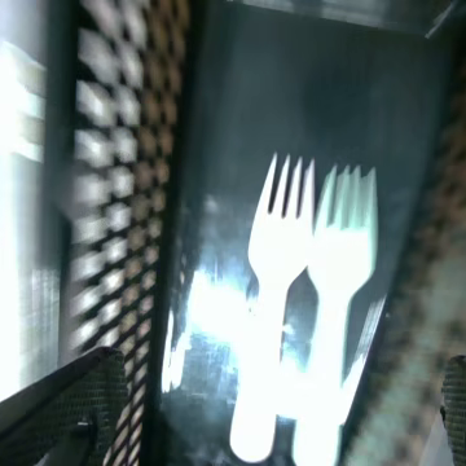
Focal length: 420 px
How far must you still advance to be level with the white fork near [280, 233]? Measure in cm. Round it. 11
